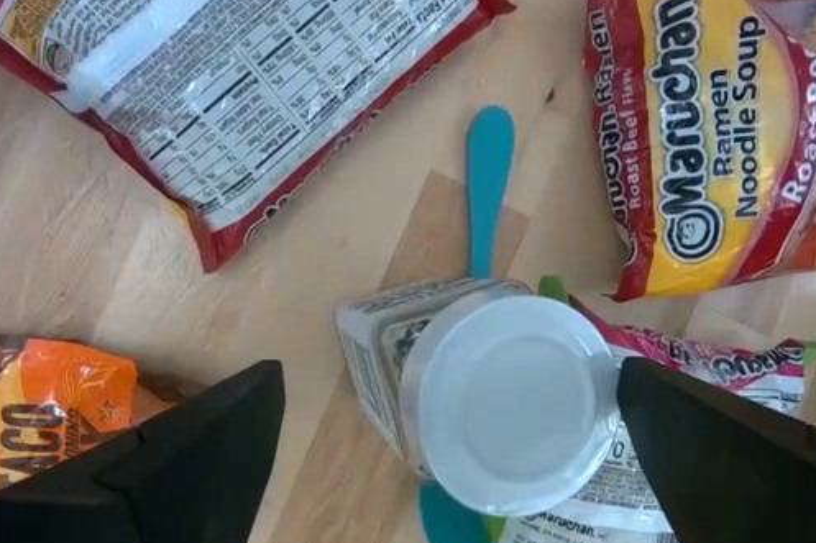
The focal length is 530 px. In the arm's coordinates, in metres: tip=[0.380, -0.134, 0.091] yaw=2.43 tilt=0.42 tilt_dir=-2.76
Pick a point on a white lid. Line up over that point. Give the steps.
White lid: at (516, 402)
Where the gripper would land: (461, 383)
Error right in the image ≈ 0.009 m
Error up in the image ≈ -0.003 m
Image right, in the arm's axes = (cos(yaw), sin(yaw)) = (cos(2.43), sin(2.43)) = (-0.757, 0.653)
Image up, in the arm's axes = (-sin(yaw), cos(yaw)) = (-0.653, -0.757)
Move = error right × image right + error up × image up = 0.009 × (-0.757, 0.653) + (-0.003) × (-0.653, -0.757) = (-0.005, 0.008) m
Goal = tip + move = (0.380, -0.134) + (-0.005, 0.008) = (0.375, -0.126) m
Distance to move = √((-0.005)² + 0.008²) = 0.009 m
Lined up before the move (within 0.02 m)? 0.009 < 0.02, so yes
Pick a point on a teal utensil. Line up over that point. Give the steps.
Teal utensil: at (486, 156)
Where the gripper would land: (461, 383)
Error right in the image ≈ 0.040 m
Error up in the image ≈ 0.075 m
Image right, in the arm's axes = (cos(yaw), sin(yaw)) = (cos(2.43), sin(2.43)) = (-0.757, 0.653)
Image up, in the arm's axes = (-sin(yaw), cos(yaw)) = (-0.653, -0.757)
Move = error right × image right + error up × image up = 0.040 × (-0.757, 0.653) + 0.075 × (-0.653, -0.757) = (-0.079, -0.031) m
Goal = tip + move = (0.380, -0.134) + (-0.079, -0.031) = (0.301, -0.165) m
Distance to move = √((-0.079)² + (-0.031)²) = 0.085 m
Lined up before the move (within 0.02 m)? 0.085 ≥ 0.02, so no
